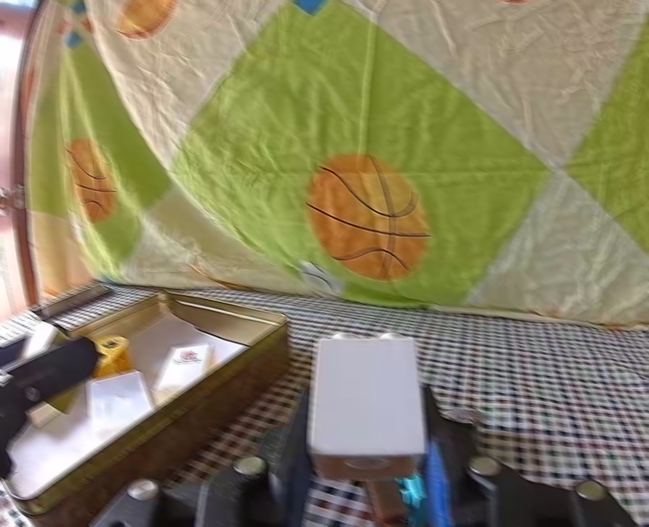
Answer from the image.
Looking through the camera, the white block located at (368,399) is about four inches away.
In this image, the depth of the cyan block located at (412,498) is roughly six inches.
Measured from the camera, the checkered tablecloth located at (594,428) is eight inches away.
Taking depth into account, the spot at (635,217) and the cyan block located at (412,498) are eighteen inches apart.
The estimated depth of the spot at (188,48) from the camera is eighteen inches.
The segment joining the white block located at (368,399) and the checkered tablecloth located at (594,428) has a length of ten inches.
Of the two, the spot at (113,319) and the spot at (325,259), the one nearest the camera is the spot at (113,319).
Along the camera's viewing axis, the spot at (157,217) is twenty-two inches out.
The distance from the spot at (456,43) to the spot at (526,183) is eight inches.
